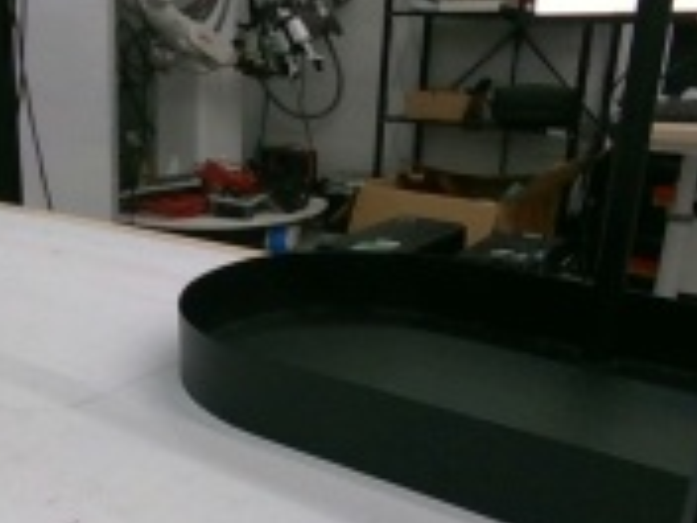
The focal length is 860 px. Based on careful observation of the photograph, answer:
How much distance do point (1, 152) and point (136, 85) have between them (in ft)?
5.568

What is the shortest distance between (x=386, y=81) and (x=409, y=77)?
174 mm

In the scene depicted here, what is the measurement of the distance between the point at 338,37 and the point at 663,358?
3.331m

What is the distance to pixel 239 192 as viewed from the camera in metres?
3.178

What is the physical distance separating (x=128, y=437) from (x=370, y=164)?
11.327 ft

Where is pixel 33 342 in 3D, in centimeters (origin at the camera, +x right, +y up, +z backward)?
(-13.5, -3.4, -35.2)

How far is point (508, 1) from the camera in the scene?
3125mm

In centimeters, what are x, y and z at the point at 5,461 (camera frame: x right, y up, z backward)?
(-10.6, -6.2, -24.9)

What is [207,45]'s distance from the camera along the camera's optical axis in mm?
2966

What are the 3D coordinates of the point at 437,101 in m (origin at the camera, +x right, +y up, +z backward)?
(0.306, 0.584, -3.365)

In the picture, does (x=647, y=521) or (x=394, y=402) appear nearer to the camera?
(x=647, y=521)

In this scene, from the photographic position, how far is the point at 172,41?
9.536 feet

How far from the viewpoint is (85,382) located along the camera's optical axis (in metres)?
0.314

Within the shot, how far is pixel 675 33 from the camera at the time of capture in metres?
1.766

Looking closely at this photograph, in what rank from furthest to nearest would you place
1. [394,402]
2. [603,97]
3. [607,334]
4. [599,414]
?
[603,97]
[607,334]
[599,414]
[394,402]

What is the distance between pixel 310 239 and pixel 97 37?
120.8cm

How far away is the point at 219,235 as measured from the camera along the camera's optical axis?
3.045m

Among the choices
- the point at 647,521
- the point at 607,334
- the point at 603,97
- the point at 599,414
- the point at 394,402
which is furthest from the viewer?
the point at 603,97

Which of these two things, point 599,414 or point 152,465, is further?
point 599,414

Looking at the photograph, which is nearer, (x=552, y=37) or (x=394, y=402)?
(x=394, y=402)

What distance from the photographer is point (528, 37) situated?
330.8cm

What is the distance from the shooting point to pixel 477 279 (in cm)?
41.2

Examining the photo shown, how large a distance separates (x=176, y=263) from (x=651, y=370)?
25.3cm
